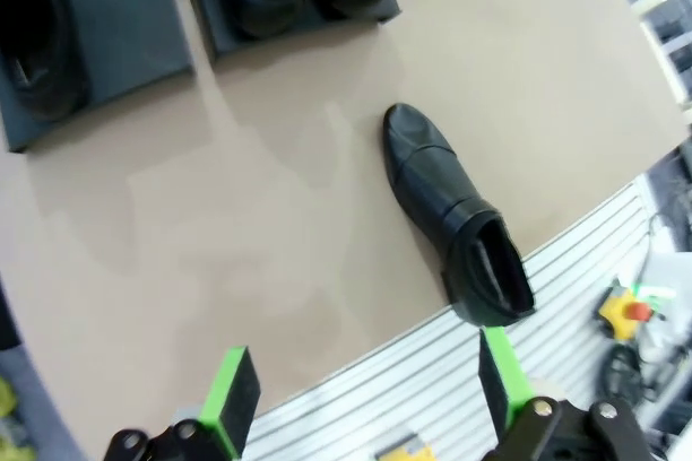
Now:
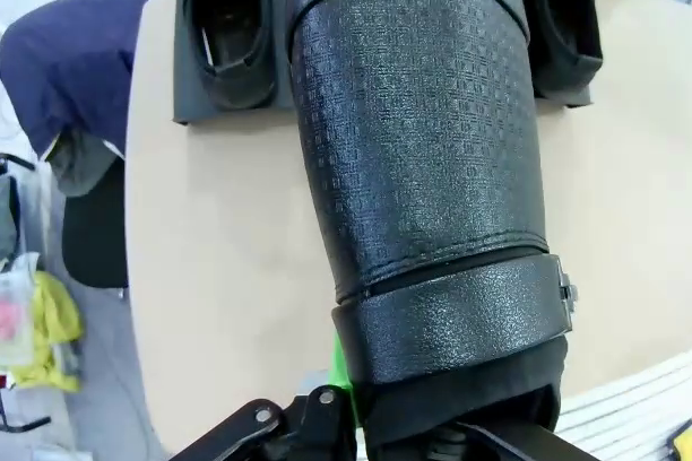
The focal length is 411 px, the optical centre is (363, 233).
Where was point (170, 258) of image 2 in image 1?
[44, 286]
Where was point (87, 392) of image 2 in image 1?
[43, 457]
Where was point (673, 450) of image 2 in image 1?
[602, 320]
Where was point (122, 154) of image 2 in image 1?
out of view
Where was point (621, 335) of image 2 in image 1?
hidden
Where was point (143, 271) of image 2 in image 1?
[25, 308]
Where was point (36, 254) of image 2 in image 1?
out of view
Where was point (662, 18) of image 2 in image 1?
out of view
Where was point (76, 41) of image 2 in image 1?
out of view
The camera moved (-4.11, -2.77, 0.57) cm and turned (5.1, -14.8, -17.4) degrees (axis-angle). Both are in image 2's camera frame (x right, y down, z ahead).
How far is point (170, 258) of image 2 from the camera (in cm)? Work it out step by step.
Match in image 1: (44, 286)
Lens distortion: too large to triangulate
Depth ≈ 41.7 cm
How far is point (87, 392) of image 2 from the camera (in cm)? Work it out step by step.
Match in image 1: (43, 457)
Lens distortion: too large to triangulate
Depth ≈ 121.2 cm
